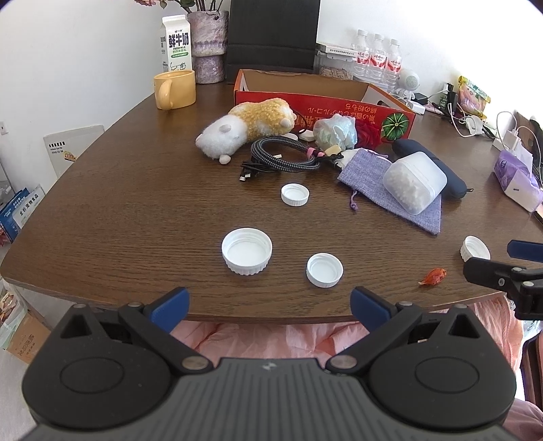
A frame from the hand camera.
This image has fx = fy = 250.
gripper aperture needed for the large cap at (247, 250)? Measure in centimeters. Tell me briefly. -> Edge to edge, the large cap at (247, 250) spans 4.1 centimeters.
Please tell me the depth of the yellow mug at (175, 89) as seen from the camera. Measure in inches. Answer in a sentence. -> In camera coordinates, the yellow mug at (175, 89) has a depth of 17.8 inches.
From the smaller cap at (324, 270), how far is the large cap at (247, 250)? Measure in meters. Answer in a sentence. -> A string stretched from the smaller cap at (324, 270) to the large cap at (247, 250) would measure 0.066 meters.
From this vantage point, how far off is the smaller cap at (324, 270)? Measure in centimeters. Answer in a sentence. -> The smaller cap at (324, 270) has a depth from the camera of 20.5 centimeters.
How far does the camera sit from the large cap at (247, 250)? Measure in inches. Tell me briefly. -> The depth of the large cap at (247, 250) is 8.2 inches.
